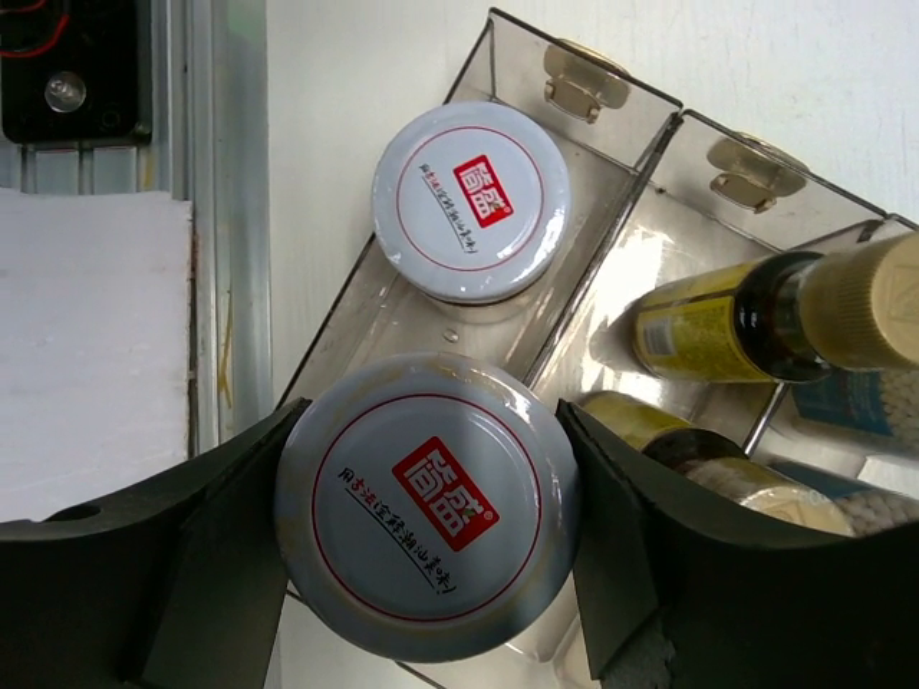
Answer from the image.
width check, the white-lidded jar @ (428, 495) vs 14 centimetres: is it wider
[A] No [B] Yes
[A] No

